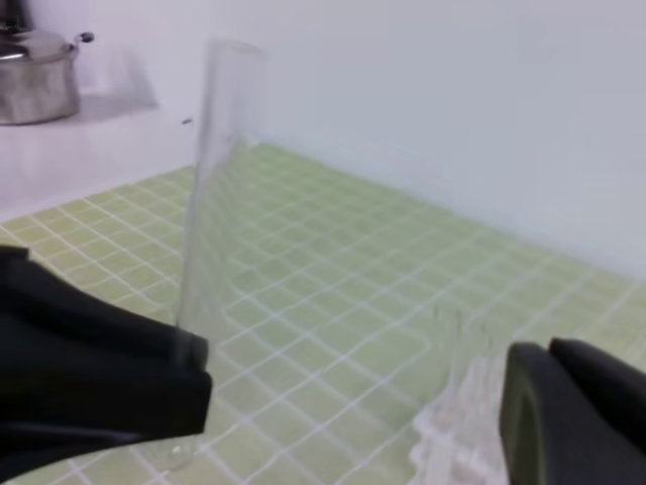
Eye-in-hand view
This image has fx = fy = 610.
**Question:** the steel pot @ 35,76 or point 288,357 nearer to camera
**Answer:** point 288,357

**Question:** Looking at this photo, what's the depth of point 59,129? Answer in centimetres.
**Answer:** 122.6 cm, roughly.

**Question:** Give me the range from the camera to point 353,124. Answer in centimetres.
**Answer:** The camera is 95.1 cm from point 353,124.

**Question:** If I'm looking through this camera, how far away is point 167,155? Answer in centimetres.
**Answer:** 110.3 cm.

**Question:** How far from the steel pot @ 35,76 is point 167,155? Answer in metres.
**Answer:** They're about 0.375 m apart.

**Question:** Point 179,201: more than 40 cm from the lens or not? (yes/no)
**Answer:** Yes

